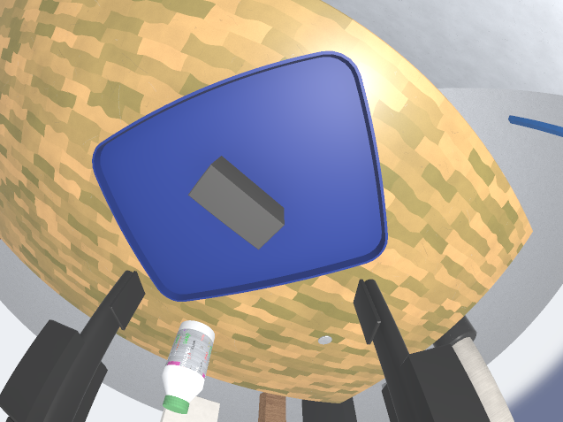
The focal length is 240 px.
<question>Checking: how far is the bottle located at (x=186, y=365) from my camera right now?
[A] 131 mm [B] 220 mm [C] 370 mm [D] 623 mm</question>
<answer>B</answer>
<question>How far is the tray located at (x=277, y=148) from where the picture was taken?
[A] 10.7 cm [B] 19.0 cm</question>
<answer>B</answer>
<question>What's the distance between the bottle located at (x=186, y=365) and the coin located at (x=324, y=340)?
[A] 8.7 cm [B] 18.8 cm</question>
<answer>B</answer>
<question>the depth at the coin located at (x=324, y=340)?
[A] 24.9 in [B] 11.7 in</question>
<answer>B</answer>
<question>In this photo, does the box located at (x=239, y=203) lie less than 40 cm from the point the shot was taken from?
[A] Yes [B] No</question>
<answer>A</answer>
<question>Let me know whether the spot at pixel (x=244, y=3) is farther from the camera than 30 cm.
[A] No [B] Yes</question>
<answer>A</answer>
